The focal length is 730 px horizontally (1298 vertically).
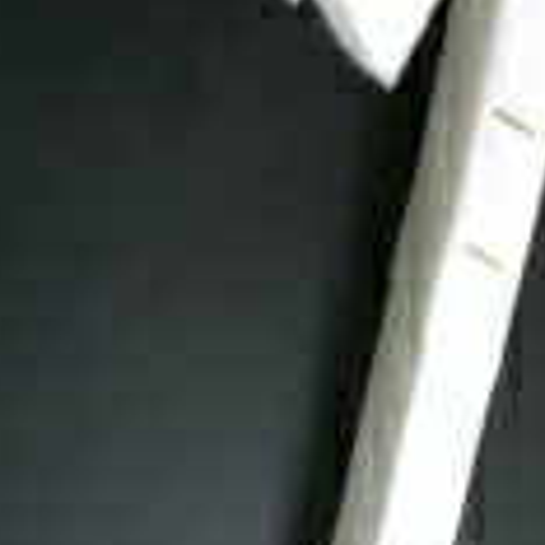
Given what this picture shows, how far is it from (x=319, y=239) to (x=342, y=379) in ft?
0.08

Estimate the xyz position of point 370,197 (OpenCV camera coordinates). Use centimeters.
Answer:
(2.7, -1.2, 20.2)

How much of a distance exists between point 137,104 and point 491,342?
95mm

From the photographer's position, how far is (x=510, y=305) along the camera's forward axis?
0.584 feet

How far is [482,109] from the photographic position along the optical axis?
0.17 metres

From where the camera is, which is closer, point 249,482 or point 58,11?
point 58,11

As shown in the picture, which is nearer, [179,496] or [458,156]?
[458,156]

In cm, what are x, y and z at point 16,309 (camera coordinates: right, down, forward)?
(-6.5, 0.5, 19.6)

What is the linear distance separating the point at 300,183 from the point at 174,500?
6.1cm

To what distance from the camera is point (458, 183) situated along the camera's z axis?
0.573 ft

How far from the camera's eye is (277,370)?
20.6 cm

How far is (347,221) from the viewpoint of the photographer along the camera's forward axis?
0.20 metres

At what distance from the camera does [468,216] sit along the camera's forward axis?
172 mm

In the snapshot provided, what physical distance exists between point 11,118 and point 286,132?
6.8 cm

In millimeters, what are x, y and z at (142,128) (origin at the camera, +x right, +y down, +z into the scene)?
(-33, -21, 192)

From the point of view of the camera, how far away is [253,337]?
20.4cm

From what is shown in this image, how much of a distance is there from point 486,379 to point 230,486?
75mm

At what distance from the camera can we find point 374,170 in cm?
20.1

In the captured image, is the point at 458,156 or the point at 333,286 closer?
the point at 458,156

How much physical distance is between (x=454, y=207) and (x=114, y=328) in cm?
9.1

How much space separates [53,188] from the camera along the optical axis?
0.19 meters
